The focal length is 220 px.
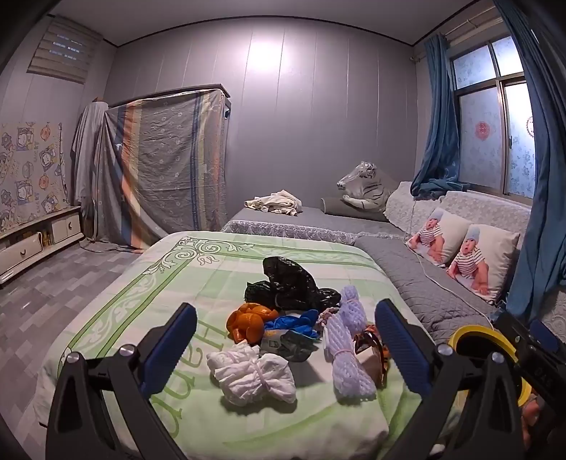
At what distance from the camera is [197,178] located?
1.898m

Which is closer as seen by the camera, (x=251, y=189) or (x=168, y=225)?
(x=168, y=225)

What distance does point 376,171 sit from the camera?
6.928 ft

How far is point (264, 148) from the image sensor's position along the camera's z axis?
91.41 inches

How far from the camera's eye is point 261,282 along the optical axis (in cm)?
43.5

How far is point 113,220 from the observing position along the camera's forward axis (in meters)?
1.950

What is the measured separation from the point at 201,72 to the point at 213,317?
2.849m

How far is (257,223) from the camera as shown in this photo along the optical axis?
155.7 centimetres

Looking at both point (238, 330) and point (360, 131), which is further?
point (360, 131)

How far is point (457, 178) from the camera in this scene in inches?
60.20

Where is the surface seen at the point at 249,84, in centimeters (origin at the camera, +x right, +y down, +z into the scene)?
(-38.2, -168.4, 213.7)

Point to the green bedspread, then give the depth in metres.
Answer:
(115,302), 0.343 metres

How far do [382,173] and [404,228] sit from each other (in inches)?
28.19

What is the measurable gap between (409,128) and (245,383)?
2.946 metres

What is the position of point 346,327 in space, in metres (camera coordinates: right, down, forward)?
(0.103, 0.155, 0.322)

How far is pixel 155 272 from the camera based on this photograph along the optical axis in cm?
48.7

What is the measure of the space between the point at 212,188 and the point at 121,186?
42.27 inches

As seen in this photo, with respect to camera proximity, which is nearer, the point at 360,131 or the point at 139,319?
the point at 139,319
